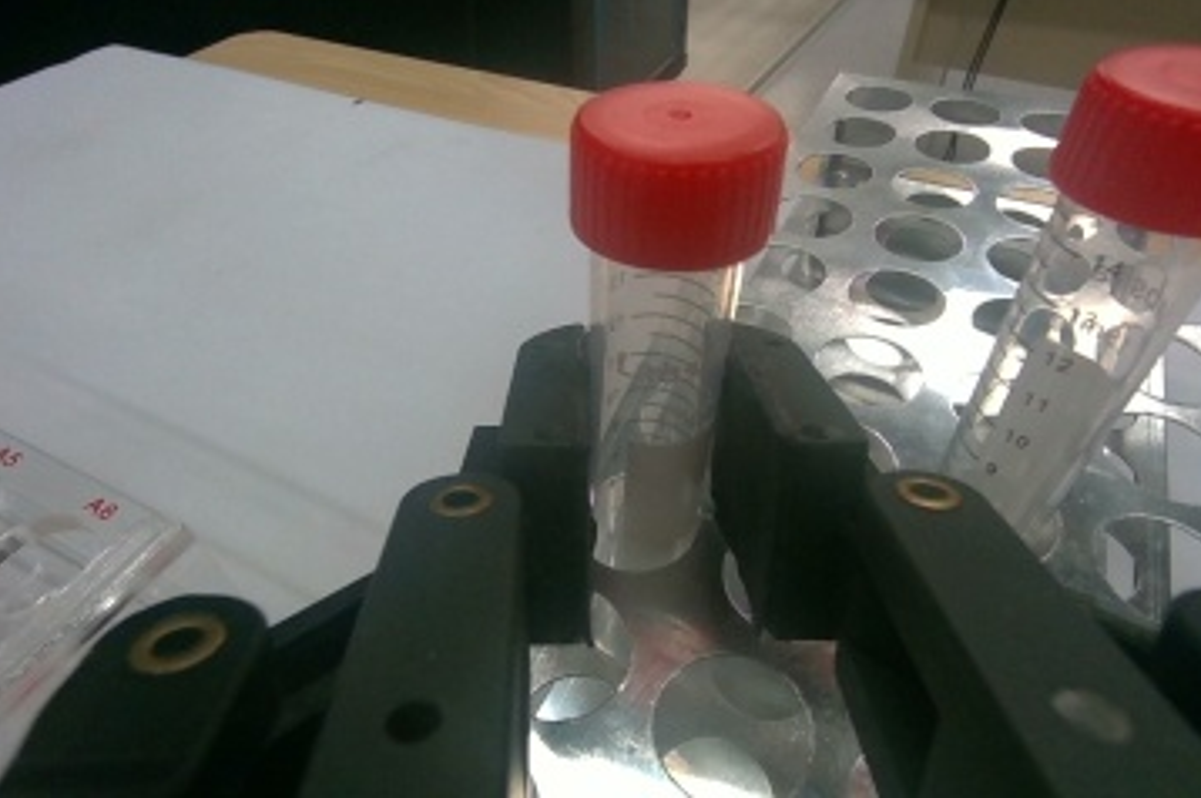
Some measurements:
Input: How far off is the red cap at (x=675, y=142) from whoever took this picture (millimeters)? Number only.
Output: 62
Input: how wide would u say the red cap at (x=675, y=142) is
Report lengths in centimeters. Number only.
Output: 1.9
